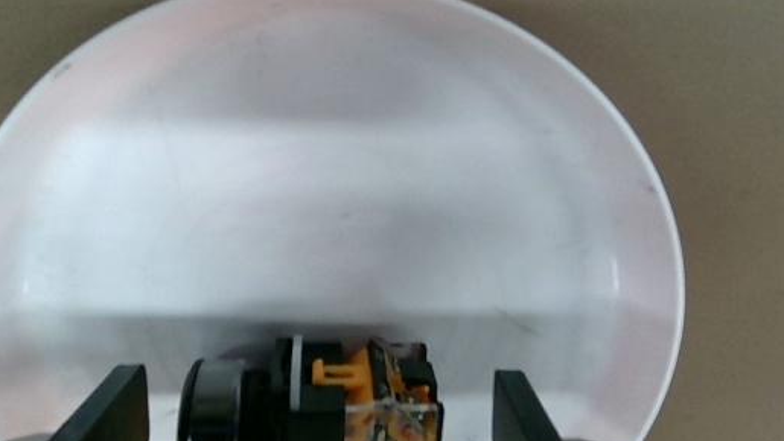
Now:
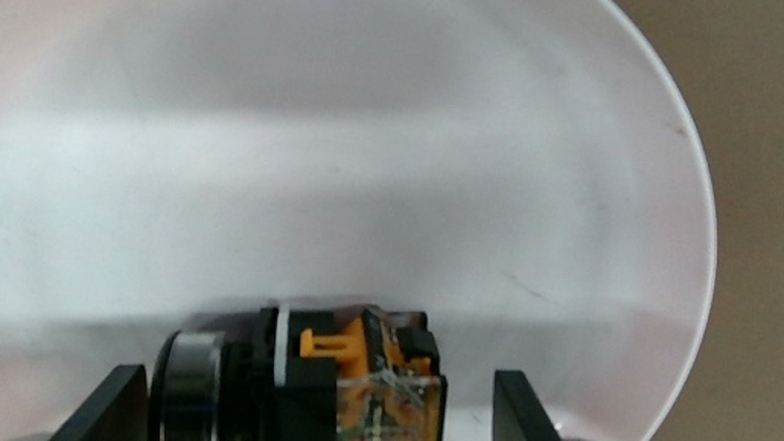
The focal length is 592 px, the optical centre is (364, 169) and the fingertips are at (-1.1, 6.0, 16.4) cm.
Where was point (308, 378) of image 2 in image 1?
[320, 403]
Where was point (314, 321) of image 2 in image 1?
[324, 351]
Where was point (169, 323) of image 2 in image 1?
[187, 336]
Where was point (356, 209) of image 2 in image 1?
[360, 239]
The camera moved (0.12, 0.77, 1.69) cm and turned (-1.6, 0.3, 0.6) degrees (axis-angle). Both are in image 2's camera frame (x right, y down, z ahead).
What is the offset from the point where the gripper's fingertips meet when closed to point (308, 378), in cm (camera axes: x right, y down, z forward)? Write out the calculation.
In image 1: (320, 403)
Lens distortion: small, but there's too little parallax to triangulate reliably
Depth ≈ 13.2 cm
Right of the camera = (x - centre x) * depth / focal length = (308 - 364) * 13.2 / 592 = -1.2 cm
Down from the camera = (y - centre y) * depth / focal length = (378 - 169) * 13.2 / 592 = 4.7 cm
From the fingertips = (right, down, depth) - fingertips = (-1.2, 4.7, 13.2) - (-1.1, 6.0, 16.4) = (-0.1, -1.3, -3.2) cm
Between the fingers? maybe
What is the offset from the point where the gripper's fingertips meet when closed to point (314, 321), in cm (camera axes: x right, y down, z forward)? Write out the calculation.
In image 1: (324, 351)
Lens distortion: small, but there's too little parallax to triangulate reliably
Depth ≈ 14.8 cm
Right of the camera = (x - centre x) * depth / focal length = (314 - 364) * 14.8 / 592 = -1.2 cm
Down from the camera = (y - centre y) * depth / focal length = (321 - 169) * 14.8 / 592 = 3.8 cm
From the fingertips = (right, down, depth) - fingertips = (-1.2, 3.8, 14.8) - (-1.1, 6.0, 16.4) = (-0.1, -2.2, -1.6) cm
Between the fingers? no
